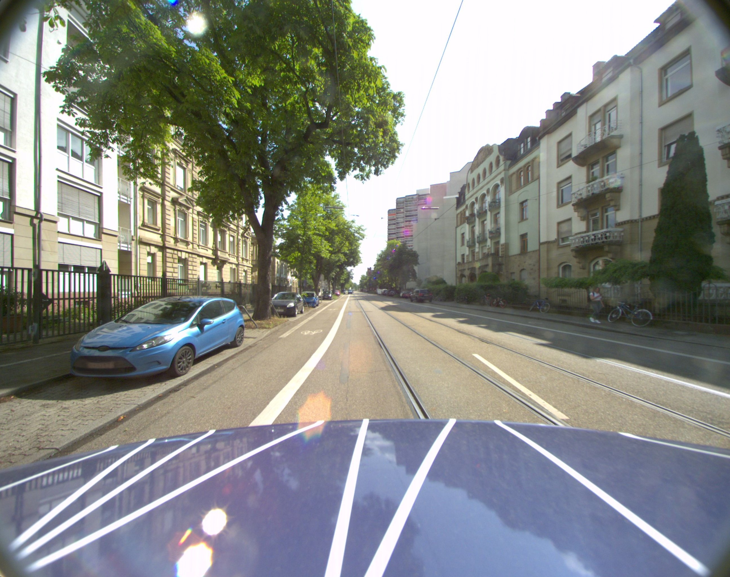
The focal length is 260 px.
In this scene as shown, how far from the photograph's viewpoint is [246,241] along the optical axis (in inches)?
1338

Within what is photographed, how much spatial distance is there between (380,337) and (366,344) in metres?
1.18

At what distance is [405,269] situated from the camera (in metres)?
57.1

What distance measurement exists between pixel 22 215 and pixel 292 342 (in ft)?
43.5

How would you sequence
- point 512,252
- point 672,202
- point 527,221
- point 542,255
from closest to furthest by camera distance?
point 672,202 → point 542,255 → point 527,221 → point 512,252

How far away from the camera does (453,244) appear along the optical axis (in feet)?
164

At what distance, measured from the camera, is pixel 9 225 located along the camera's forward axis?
10.5 meters

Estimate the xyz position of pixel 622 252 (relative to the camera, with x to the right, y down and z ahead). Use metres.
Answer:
(16.71, -2.56, 16.72)

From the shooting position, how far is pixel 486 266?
30.3 metres

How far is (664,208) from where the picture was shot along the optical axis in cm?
1028

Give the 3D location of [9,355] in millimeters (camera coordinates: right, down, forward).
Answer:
(-8585, 1527, 6165)

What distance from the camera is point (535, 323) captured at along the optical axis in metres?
13.0

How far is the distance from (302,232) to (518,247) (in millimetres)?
22709

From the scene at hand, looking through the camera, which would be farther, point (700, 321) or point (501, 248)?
point (501, 248)

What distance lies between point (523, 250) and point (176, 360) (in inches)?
1215

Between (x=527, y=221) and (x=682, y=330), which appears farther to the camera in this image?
(x=527, y=221)

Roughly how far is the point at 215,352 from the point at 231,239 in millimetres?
28040

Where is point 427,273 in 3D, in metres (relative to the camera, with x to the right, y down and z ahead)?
(17.04, -5.08, 71.88)

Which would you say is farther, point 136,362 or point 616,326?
point 616,326

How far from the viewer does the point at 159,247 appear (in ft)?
61.3

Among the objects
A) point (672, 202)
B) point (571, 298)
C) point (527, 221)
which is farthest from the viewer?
point (527, 221)

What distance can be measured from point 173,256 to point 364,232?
16.5 meters

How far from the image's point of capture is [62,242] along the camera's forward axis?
12.4 m
